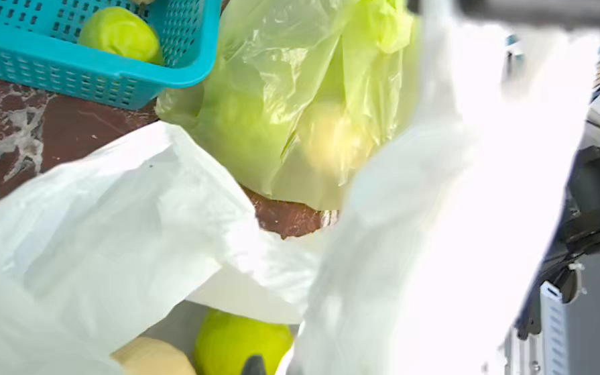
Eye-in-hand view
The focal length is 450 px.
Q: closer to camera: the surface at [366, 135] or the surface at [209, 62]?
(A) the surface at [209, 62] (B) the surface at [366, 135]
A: (A)
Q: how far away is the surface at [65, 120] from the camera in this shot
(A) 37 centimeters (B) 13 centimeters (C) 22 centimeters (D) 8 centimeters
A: (A)
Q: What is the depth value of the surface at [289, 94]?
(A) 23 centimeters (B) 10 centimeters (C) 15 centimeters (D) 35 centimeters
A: (D)
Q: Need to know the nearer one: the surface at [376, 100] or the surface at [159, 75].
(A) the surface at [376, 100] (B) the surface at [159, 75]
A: (B)
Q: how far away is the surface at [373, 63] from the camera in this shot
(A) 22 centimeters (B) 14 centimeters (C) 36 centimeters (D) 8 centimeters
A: (C)
